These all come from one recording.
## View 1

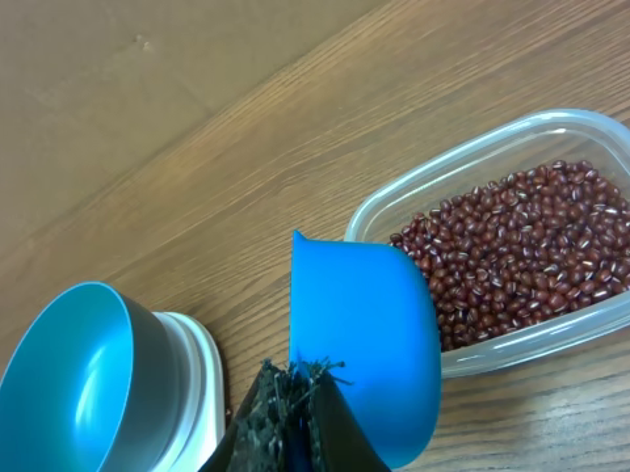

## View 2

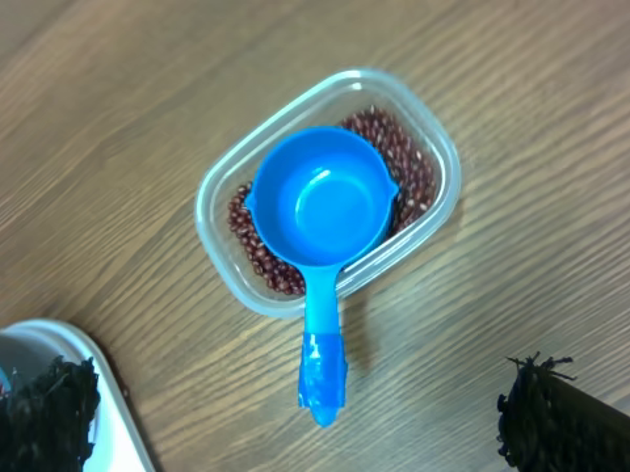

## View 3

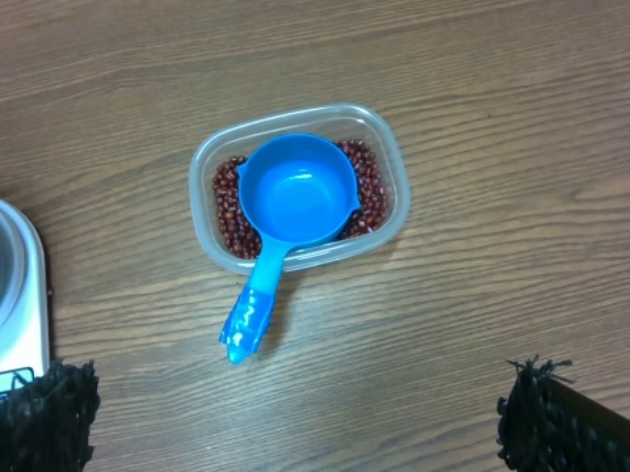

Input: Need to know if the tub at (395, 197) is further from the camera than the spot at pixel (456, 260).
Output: No
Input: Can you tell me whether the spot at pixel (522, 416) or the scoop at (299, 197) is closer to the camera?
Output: The spot at pixel (522, 416)
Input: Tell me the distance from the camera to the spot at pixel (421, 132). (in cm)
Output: Around 40.3 cm
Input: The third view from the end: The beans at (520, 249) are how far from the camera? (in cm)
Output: Around 22.8 cm
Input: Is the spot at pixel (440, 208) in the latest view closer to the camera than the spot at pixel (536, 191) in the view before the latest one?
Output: No
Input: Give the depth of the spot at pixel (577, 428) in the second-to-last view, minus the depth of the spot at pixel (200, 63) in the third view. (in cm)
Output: -34.6 cm
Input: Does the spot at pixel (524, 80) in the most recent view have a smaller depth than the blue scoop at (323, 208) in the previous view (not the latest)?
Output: No
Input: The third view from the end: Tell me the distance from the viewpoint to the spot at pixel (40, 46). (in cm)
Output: Around 43.2 cm
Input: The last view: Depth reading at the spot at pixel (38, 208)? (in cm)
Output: Around 38.7 cm
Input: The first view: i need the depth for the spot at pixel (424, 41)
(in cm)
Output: Around 39.6 cm
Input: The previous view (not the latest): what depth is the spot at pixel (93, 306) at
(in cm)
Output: Around 37.0 cm
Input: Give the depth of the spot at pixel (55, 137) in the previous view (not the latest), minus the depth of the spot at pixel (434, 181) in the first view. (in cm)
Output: 14.8 cm
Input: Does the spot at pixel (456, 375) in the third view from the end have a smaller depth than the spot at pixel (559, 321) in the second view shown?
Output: Yes
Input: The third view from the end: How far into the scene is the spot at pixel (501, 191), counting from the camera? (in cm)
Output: Around 24.8 cm
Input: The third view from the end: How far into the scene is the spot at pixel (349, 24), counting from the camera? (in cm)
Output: Around 46.5 cm
